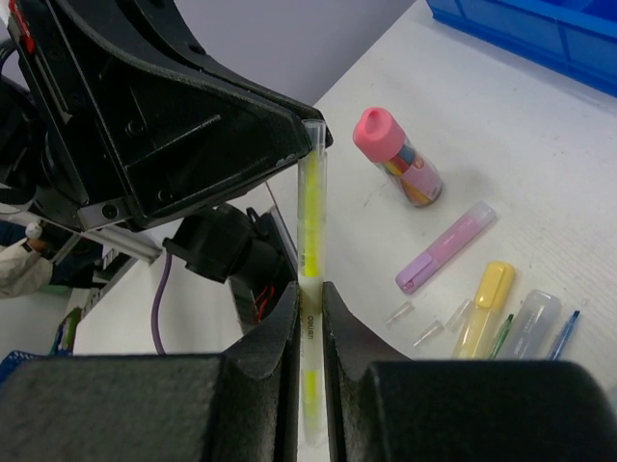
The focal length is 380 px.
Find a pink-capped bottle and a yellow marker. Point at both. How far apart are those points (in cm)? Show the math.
Pink-capped bottle: pixel (380, 137), depth ≈ 33.6 cm
Yellow marker: pixel (483, 322), depth ≈ 32.2 cm
Offset across the image ≈ 18.3 cm
Depth offset = 33.6 - 32.2 = 1.4 cm
Distance = √(offset across the image² + depth offset²) = √(18.3² + 1.4²) = 18.4 cm
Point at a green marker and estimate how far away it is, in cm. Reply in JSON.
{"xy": [504, 329], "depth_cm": 31.3}
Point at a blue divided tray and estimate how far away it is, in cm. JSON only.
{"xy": [569, 36], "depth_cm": 32.9}
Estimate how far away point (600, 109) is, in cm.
34.6
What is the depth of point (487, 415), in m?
0.030
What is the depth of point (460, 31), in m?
0.504
